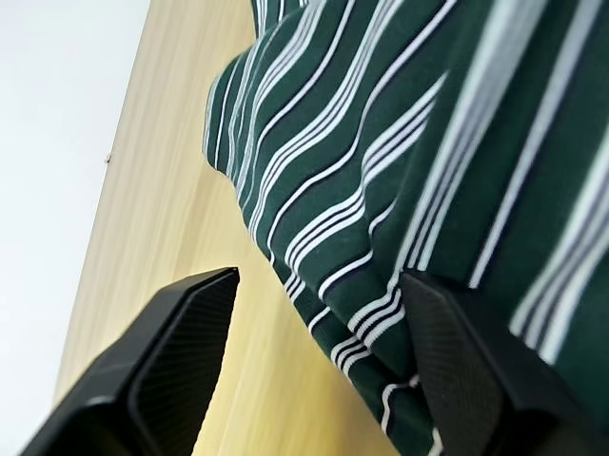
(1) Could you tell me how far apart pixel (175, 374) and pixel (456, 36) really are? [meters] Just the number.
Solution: 0.123
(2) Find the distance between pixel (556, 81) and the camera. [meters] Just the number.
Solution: 0.072
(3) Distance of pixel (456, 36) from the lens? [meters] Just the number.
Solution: 0.090
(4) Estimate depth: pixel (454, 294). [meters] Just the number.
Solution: 0.070
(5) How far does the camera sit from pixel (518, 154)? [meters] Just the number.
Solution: 0.077
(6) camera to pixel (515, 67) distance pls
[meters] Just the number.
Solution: 0.078
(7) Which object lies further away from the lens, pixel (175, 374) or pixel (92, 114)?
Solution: pixel (92, 114)
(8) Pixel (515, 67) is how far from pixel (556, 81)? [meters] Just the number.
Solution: 0.011
